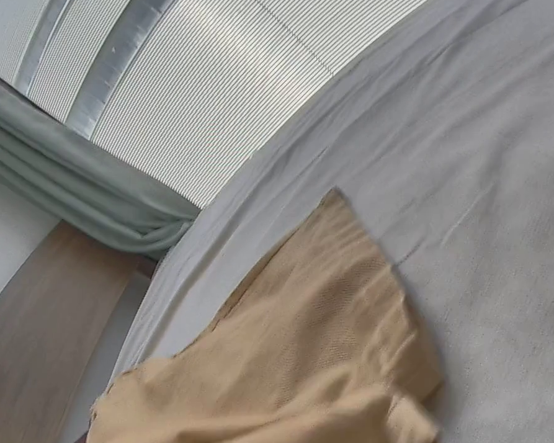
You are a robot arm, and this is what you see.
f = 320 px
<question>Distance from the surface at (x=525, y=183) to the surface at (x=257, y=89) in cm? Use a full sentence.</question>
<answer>The surface at (x=257, y=89) and the surface at (x=525, y=183) are 119.3 cm apart.</answer>
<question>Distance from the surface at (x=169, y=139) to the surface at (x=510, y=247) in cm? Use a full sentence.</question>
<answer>The surface at (x=510, y=247) and the surface at (x=169, y=139) are 136.0 cm apart.</answer>
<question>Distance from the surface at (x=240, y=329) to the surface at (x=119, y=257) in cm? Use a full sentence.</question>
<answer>The surface at (x=119, y=257) and the surface at (x=240, y=329) are 129.1 cm apart.</answer>
